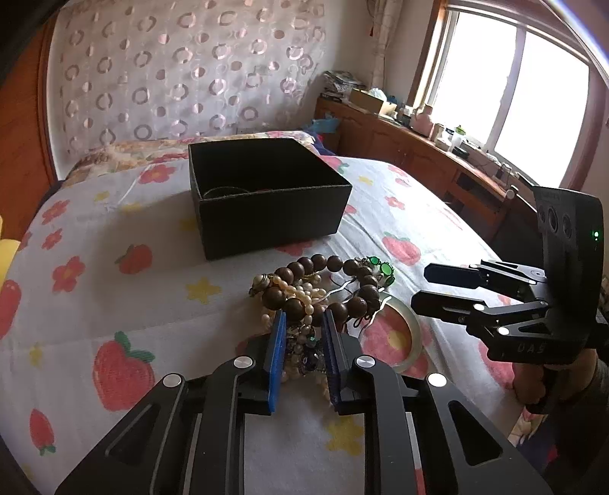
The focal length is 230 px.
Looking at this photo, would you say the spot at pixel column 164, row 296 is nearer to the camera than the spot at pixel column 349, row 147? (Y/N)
Y.
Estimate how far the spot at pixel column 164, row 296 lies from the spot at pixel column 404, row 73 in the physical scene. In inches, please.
89.2 inches.
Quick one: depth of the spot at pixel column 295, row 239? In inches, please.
8.2 inches.
